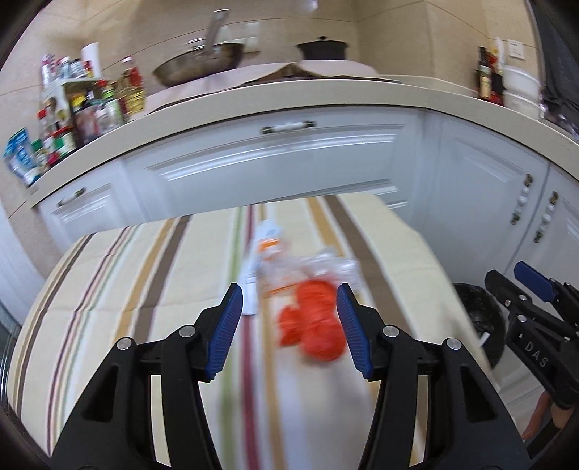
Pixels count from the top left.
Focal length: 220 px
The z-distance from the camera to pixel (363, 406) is 135 millimeters.
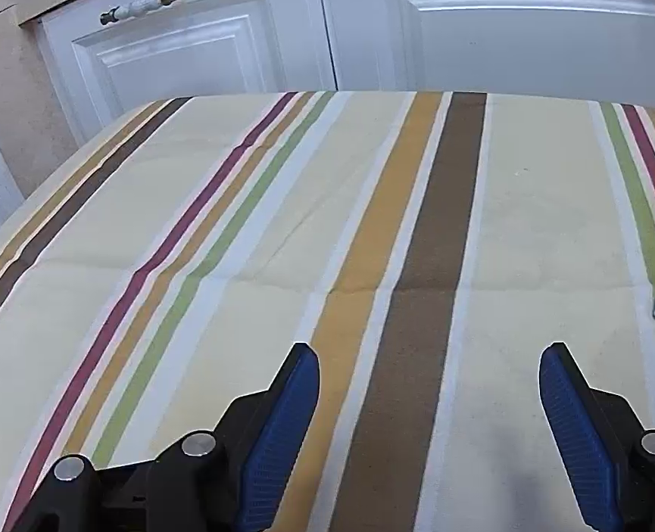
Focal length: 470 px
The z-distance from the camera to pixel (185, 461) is 75 millimeters.
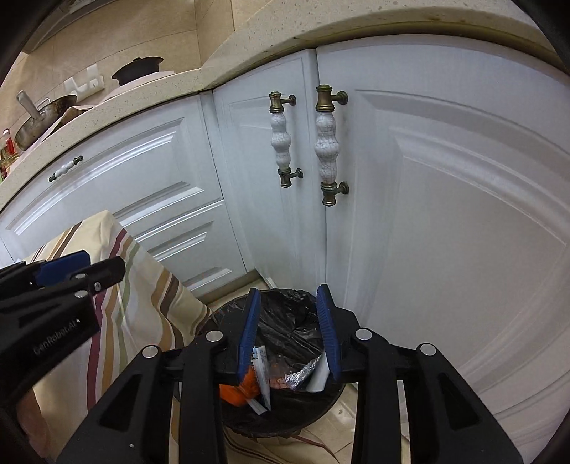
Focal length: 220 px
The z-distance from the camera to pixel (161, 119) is 405 millimeters.
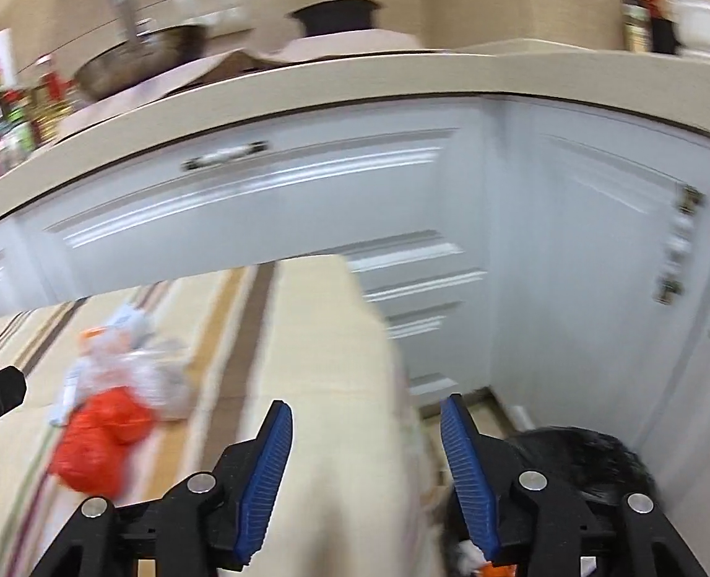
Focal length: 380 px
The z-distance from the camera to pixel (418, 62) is 454 millimeters.
